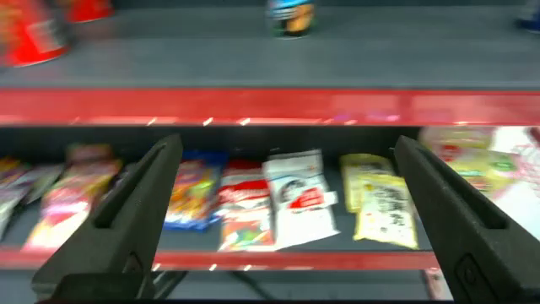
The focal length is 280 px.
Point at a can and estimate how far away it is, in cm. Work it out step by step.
Position in the image: (295, 15)
Edges: (269, 18), (313, 18)
Apparent size = 313 - 269 = 44 px
Actual size ~ 6.6 cm
Depth = focal length * actual size / apparent size = 280 * 6.6 / 44 = 42.0 cm
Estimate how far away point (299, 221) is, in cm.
63.6
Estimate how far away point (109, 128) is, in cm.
76.7
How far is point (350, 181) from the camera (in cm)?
72.3
